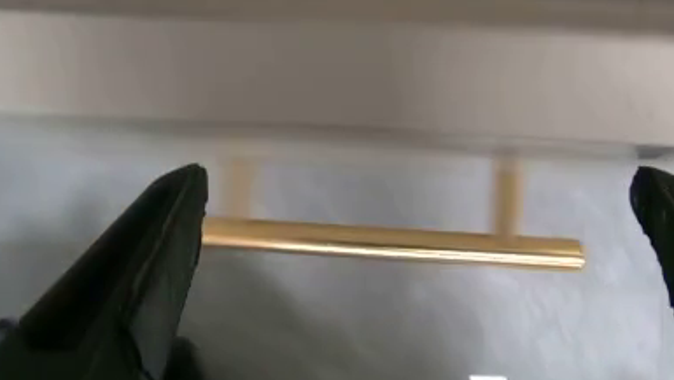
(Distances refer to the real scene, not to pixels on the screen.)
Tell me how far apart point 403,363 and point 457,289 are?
102 millimetres

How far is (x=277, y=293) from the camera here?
641 millimetres

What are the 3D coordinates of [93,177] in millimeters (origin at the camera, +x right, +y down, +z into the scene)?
(-270, -14, 663)

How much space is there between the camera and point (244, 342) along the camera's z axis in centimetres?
64.7

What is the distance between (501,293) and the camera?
1.996ft

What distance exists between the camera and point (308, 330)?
2.100 ft

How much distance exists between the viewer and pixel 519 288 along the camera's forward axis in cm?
60.6

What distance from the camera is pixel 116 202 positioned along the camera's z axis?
2.163ft

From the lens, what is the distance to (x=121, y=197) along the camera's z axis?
658 millimetres

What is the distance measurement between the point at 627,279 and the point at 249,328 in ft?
1.366

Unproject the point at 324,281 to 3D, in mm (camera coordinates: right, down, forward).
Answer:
(-12, 100, 632)

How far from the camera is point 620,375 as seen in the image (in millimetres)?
589

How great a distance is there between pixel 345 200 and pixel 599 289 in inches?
11.45

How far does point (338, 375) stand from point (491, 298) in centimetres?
19.0

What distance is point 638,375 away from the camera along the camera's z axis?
1.924ft

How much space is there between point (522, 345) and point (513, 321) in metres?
0.028

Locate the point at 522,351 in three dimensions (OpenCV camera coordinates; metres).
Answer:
(0.200, 0.173, 0.603)

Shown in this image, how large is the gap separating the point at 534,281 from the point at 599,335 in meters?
0.088
